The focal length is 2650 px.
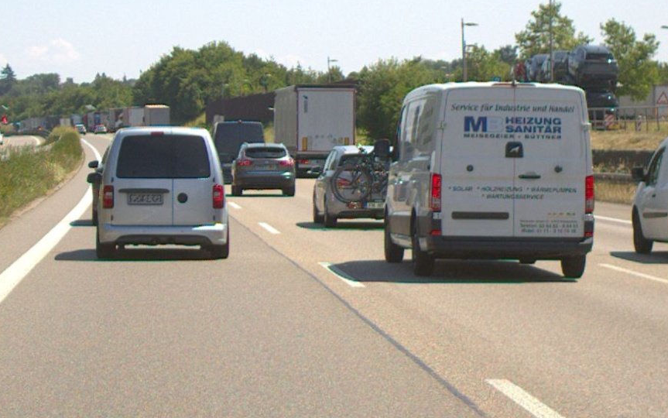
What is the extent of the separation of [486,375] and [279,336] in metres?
3.49

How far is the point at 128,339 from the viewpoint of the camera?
2138 centimetres

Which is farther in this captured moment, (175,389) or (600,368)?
(600,368)

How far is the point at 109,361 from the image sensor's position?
764 inches

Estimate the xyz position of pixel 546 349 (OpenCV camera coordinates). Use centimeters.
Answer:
(167, 109, 2102)

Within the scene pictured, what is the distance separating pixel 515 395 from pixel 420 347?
12.8 ft

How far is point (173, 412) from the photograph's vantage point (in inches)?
614

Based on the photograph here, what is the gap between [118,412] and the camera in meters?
15.6

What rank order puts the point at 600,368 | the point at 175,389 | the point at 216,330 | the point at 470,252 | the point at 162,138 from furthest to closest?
the point at 162,138 > the point at 470,252 > the point at 216,330 > the point at 600,368 > the point at 175,389

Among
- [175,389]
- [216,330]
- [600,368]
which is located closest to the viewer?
[175,389]

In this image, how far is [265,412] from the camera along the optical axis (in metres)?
15.7

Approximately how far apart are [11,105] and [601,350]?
45986 mm

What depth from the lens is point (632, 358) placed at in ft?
65.9

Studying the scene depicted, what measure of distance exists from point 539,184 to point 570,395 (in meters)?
12.6

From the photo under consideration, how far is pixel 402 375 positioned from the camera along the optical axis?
1834 centimetres

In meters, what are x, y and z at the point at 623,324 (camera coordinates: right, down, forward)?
(2.61, 1.03, 24.15)

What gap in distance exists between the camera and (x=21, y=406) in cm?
1591

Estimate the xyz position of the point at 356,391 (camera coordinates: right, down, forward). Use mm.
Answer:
(141, 1163, 17055)

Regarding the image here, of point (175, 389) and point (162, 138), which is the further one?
point (162, 138)

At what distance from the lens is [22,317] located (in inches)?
953

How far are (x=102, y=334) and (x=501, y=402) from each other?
21.0 feet

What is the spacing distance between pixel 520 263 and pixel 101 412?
50.1 feet
